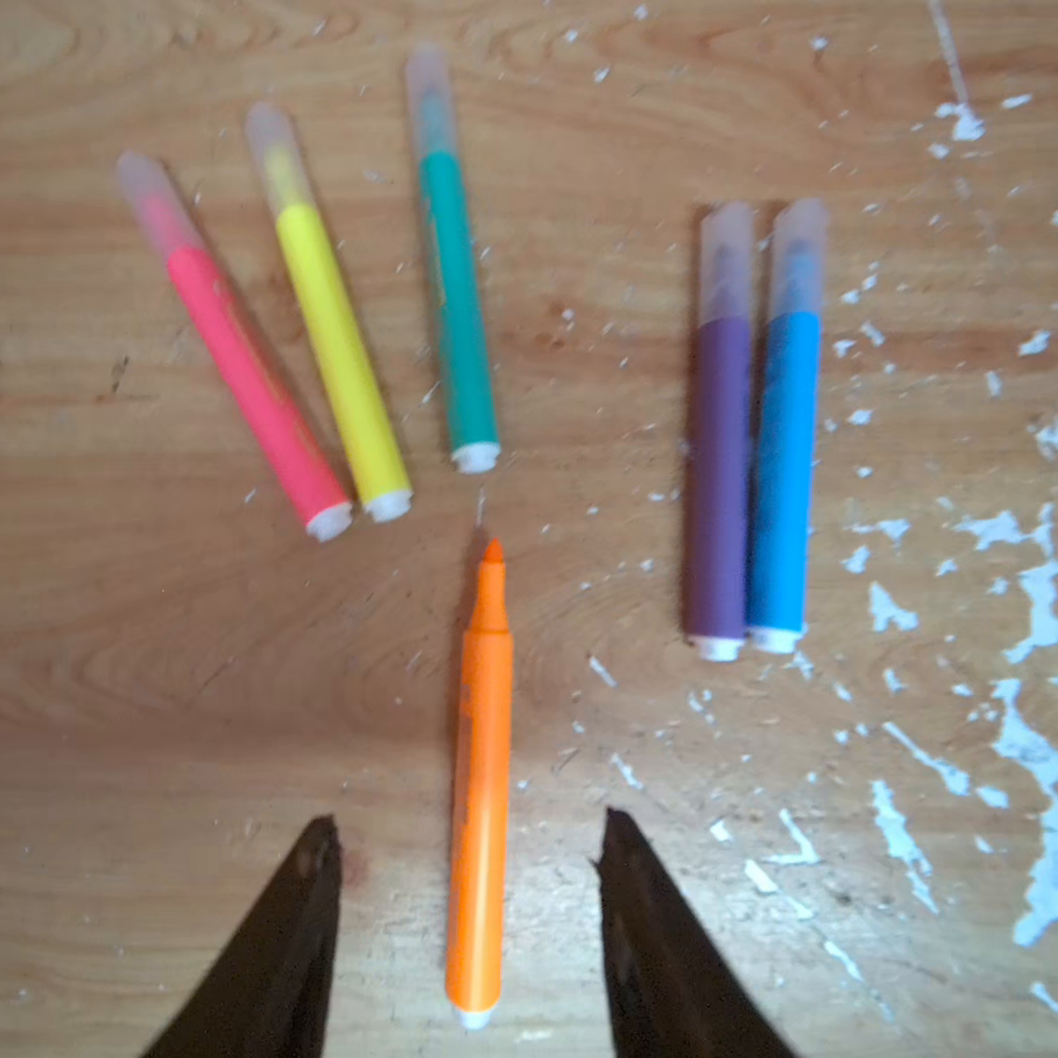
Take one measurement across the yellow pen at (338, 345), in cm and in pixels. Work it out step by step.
Physical size ≈ 13.9 cm
Endpoints: (265, 105), (392, 519)
Apparent size = sqrt((392 - 265)^2 + (519 - 105)^2) = 433 px
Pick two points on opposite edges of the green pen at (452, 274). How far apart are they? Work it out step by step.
Physical size ≈ 14.4 cm
Endpoints: (423, 48), (478, 473)
Apparent size = sqrt((478 - 423)^2 + (473 - 48)^2) = 429 px
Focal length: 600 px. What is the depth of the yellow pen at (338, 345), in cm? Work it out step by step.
Distance = focal length * physical size / apparent size = 600 * 13.9 / 433 = 19.3 cm
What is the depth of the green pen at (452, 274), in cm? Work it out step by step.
Distance = focal length * physical size / apparent size = 600 * 14.4 / 429 = 20.1 cm
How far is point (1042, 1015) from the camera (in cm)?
17.2
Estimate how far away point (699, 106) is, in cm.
21.1
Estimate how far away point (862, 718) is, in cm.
18.3
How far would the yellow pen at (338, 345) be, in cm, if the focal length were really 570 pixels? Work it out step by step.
Distance = focal length * physical size / apparent size = 570 * 13.9 / 433 = 18.3 cm
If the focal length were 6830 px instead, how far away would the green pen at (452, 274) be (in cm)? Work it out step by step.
Distance = focal length * physical size / apparent size = 6830 * 14.4 / 429 = 229.3 cm
